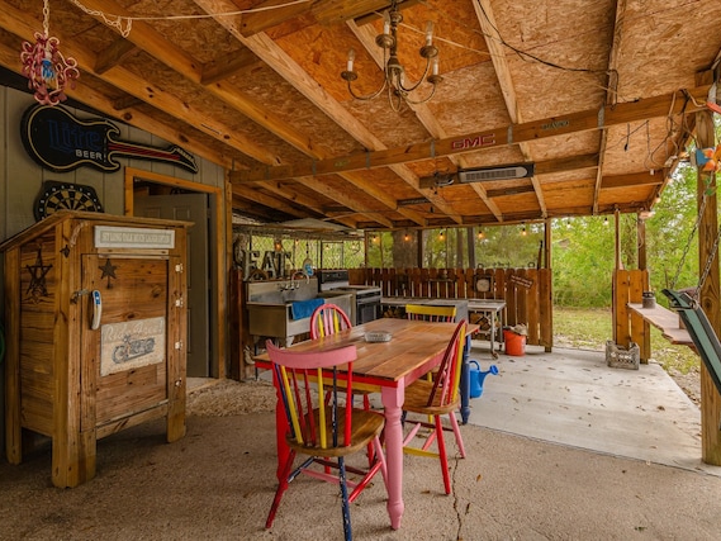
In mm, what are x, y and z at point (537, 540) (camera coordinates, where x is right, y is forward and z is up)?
(909, 1846, -1380)

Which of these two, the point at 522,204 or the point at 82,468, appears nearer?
the point at 82,468

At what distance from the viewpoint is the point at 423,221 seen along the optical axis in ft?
26.0

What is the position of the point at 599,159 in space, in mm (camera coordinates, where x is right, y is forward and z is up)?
(2709, 4050, 1261)

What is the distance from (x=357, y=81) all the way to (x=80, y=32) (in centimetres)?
212

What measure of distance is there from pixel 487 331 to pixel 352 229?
11.3ft

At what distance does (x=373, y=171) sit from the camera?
5.54m

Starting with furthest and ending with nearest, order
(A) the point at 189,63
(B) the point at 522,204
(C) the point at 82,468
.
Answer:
(B) the point at 522,204 → (A) the point at 189,63 → (C) the point at 82,468

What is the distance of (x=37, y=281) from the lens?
2.64 meters

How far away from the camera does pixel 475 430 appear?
314 centimetres

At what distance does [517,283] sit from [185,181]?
5.43 m

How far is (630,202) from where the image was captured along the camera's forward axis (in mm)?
6154

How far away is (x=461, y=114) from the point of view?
360 centimetres

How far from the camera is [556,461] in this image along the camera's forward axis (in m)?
2.60

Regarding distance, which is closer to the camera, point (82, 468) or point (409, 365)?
point (409, 365)

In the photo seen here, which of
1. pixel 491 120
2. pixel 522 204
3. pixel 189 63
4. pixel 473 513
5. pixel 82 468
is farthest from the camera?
pixel 522 204

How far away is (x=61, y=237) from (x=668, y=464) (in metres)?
4.44

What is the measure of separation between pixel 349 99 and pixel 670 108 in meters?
2.60

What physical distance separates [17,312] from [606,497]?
4.19 m

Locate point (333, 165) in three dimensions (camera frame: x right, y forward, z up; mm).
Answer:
(-311, 4382, 1252)

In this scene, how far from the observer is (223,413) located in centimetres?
370

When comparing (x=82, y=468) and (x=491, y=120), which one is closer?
(x=82, y=468)

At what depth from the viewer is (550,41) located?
2.54 meters
